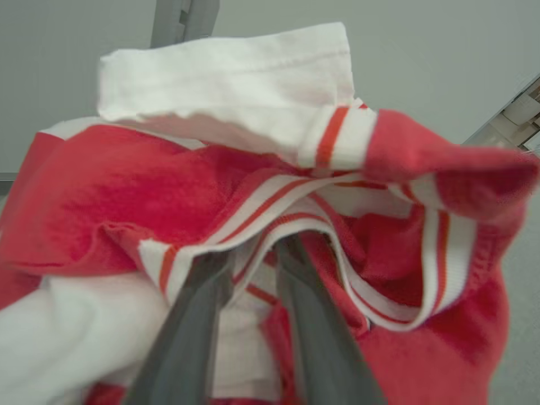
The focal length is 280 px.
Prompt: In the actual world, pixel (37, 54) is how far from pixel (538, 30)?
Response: 1025 mm

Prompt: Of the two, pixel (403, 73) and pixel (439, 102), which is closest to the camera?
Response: pixel (403, 73)

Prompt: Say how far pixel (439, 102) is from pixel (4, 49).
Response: 875 mm

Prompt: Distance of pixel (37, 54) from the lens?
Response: 311 mm

